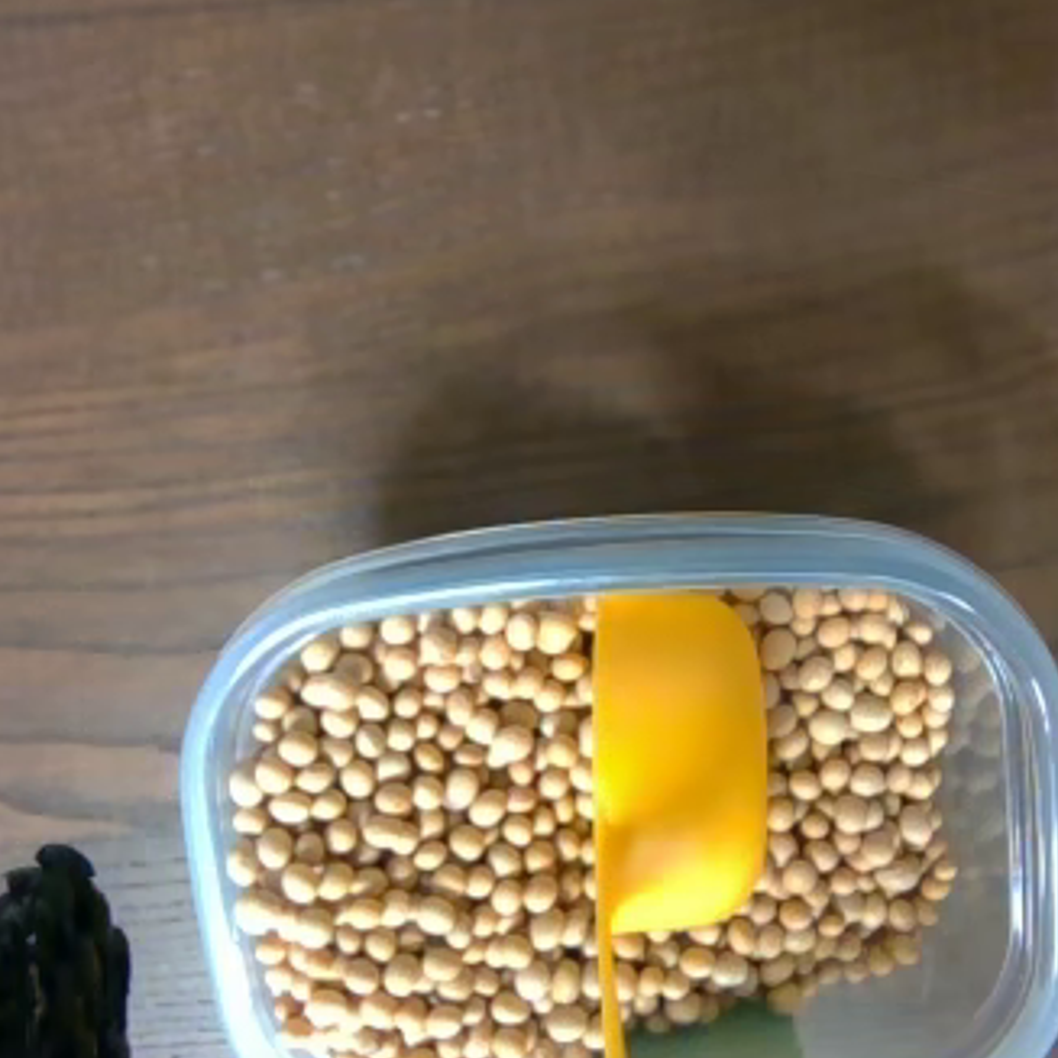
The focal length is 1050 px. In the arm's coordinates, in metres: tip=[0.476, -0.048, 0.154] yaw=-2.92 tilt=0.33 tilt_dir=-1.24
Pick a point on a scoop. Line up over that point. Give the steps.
Scoop: at (677, 755)
Where the gripper would land: (623, 671)
Gap right in the picture ≈ 0.010 m
Gap up in the picture ≈ -0.016 m
Picture right, in the arm's axes = (cos(yaw), sin(yaw)) = (cos(-2.92), sin(-2.92)) = (-0.976, -0.220)
Picture up, in the arm's axes = (-sin(yaw), cos(yaw)) = (0.220, -0.976)
Move = gap right · picture right + gap up · picture up = 0.010 · (-0.976, -0.220) + (-0.016) · (0.220, -0.976) = (-0.013, 0.013) m
New position = tip + move = (0.476, -0.048) + (-0.013, 0.013) = (0.463, -0.035) m
Length of the move = √((-0.013)² + 0.013²) = 0.018 m
Lined up to begin with (within 0.02 m)? 0.018 < 0.02, so yes
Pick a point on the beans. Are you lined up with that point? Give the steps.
Beans: at (422, 836)
Where the gripper would land: (623, 671)
Gap right in the picture ≈ -0.038 m
Gap up in the picture ≈ -0.033 m
Picture right, in the arm's axes = (cos(yaw), sin(yaw)) = (cos(-2.92), sin(-2.92)) = (-0.976, -0.220)
Picture up, in the arm's axes = (-sin(yaw), cos(yaw)) = (0.220, -0.976)
Move = gap right · picture right + gap up · picture up = -0.038 · (-0.976, -0.220) + (-0.033) · (0.220, -0.976) = (0.030, 0.041) m
New position = tip + move = (0.476, -0.048) + (0.030, 0.041) = (0.506, -0.007) m
Length of the move = √(0.030² + 0.041²) = 0.051 m
Lined up (within 0.02 m)? 0.051 ≥ 0.02, so no
